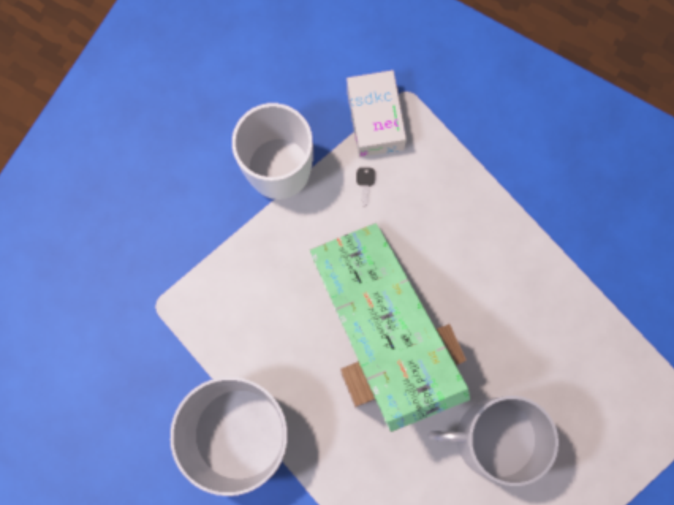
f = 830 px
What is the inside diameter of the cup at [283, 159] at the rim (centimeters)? 7.9 centimeters
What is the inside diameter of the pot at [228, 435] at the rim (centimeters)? 11.4 centimeters
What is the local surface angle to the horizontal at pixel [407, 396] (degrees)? 34°
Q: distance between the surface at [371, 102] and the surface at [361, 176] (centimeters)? 8.6 centimeters
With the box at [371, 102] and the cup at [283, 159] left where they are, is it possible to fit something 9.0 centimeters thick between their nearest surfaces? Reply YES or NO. NO
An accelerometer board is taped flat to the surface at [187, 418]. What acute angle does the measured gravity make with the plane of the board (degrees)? 6°
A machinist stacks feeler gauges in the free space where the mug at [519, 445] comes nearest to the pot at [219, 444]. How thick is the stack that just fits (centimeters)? 14.9 centimeters
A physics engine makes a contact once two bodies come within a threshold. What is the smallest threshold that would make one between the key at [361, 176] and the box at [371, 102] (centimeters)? 1.2 centimeters
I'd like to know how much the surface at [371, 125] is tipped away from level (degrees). 0°
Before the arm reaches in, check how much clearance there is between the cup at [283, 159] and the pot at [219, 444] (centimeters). 21.0 centimeters
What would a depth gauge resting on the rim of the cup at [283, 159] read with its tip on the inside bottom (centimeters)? 9.1 centimeters
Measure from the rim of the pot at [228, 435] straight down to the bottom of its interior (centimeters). 8.7 centimeters
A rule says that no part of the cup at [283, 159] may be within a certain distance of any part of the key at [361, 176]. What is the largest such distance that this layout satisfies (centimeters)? 5.4 centimeters
